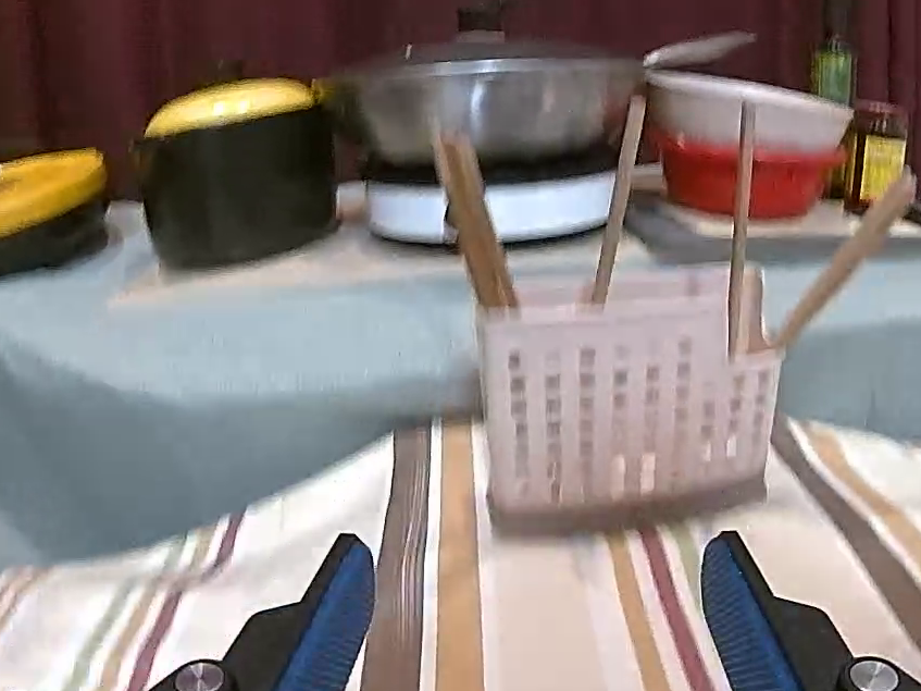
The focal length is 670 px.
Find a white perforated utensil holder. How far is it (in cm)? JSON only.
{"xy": [620, 406], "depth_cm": 38.0}
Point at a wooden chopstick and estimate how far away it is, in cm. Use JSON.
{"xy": [734, 308], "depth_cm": 36.2}
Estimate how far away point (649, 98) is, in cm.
62.5
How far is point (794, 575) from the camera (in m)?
0.363
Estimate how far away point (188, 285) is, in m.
0.561
